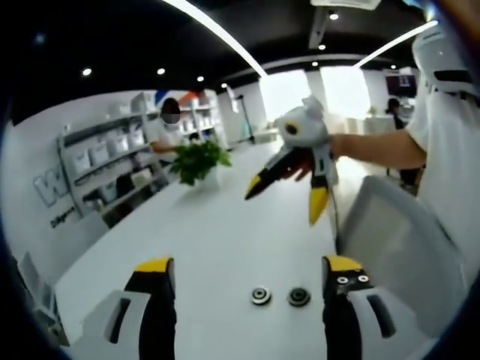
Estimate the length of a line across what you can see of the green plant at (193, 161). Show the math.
Physical size: about 30.1 cm
Endpoints: (173, 172), (221, 148)
Size in the image = sqrt((221 - 173)^2 + (172 - 148)^2) = 54 px
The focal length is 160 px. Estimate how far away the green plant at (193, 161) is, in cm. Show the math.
Depth = focal length * physical size / size in the image = 160 * 30.1 / 54 = 89.2 cm
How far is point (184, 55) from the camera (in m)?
2.558
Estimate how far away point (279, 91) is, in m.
4.384
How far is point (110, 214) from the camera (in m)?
1.782
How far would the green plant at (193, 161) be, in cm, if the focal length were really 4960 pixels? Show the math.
Depth = focal length * physical size / size in the image = 4960 * 30.1 / 54 = 2764.7 cm
